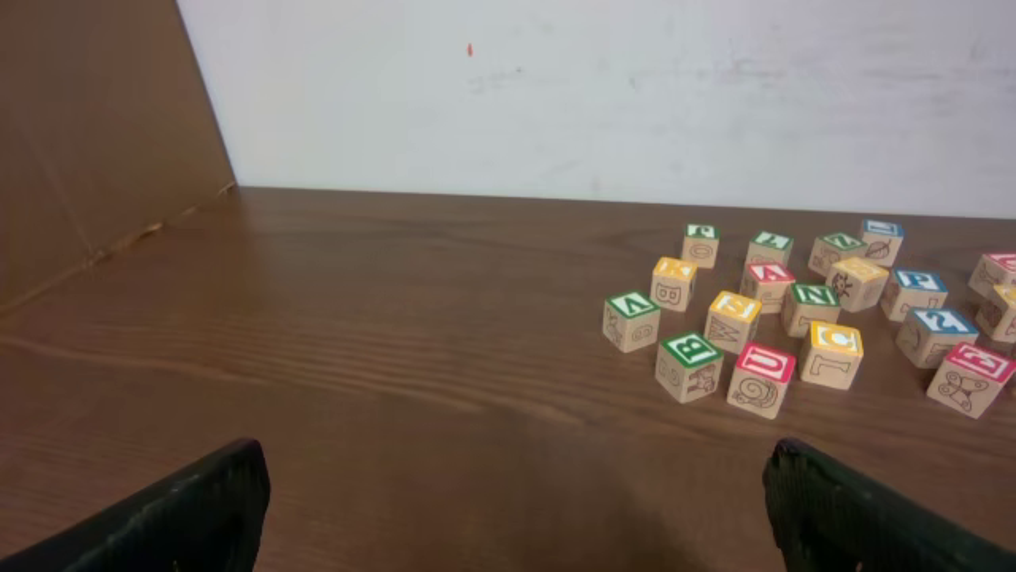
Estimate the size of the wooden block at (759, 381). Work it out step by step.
True size ≈ 4.1 cm
Endpoints: (750, 410), (771, 349)
Size in pixels = √((771 - 750)² + (410 - 349)²) = 65 px
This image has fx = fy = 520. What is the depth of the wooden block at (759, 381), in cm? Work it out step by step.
Distance = focal length · true size / size in pixels = 520 · 4.1 / 65 = 32.8 cm
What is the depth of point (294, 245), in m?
0.550
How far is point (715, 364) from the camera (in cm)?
32.3
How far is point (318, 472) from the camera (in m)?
0.297
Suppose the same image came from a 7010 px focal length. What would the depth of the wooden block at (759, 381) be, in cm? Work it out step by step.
Distance = focal length · true size / size in pixels = 7010 · 4.1 / 65 = 442.2 cm
